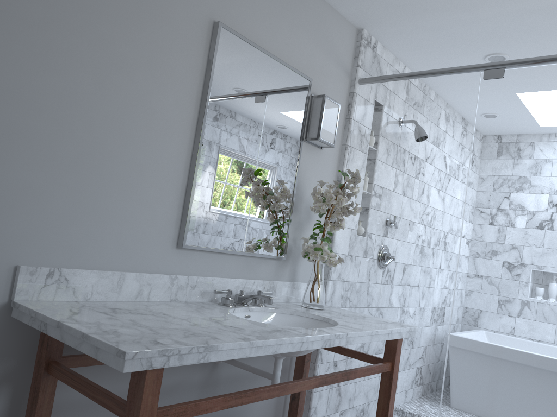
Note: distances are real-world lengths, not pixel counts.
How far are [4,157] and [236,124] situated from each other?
98 centimetres

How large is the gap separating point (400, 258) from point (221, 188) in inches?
160

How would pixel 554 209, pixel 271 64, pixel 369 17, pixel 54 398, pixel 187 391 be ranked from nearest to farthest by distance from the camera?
pixel 54 398
pixel 187 391
pixel 271 64
pixel 369 17
pixel 554 209

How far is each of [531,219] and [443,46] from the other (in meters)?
4.11

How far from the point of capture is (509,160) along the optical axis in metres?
6.87

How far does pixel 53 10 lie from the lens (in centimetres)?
155

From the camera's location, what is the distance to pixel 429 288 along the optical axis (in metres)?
5.83

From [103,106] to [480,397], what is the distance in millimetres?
4827

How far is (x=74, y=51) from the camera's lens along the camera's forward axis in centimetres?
161

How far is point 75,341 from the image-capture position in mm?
1249

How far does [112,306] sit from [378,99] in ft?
19.2

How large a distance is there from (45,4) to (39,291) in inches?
36.2

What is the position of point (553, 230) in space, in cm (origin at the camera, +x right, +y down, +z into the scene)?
(343, 28, 603)

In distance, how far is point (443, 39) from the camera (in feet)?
9.57

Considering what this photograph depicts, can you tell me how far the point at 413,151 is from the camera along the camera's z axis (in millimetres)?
6527

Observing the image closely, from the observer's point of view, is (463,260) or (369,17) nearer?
(369,17)

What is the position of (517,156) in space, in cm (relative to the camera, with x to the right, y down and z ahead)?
(338, -74, 684)

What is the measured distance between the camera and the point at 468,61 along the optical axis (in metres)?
3.16

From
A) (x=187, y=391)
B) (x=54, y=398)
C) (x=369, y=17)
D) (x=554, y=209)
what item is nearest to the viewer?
(x=54, y=398)

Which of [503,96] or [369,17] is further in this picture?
[503,96]

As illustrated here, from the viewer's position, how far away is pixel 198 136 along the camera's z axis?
2.02 m

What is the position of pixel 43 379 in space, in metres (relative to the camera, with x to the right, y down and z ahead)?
(-0.73, 0.53, 1.50)

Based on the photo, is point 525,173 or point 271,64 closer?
point 271,64
